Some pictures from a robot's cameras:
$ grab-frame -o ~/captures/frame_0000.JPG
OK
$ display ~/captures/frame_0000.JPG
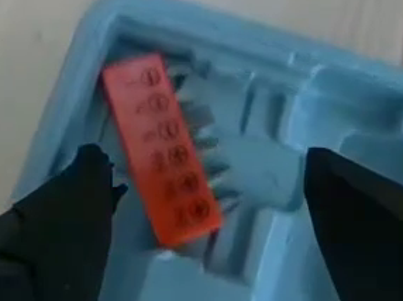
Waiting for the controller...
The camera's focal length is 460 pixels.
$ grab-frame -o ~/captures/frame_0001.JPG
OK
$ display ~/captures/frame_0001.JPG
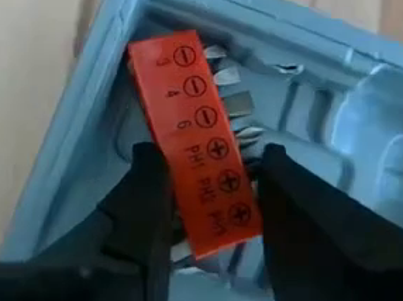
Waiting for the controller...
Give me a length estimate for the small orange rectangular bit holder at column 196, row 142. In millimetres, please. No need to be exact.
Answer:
48 millimeters
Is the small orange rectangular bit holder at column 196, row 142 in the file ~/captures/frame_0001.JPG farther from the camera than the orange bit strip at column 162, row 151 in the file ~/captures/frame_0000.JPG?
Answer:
no
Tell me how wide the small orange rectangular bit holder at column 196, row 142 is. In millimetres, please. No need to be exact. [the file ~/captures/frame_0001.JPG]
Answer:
16 millimeters
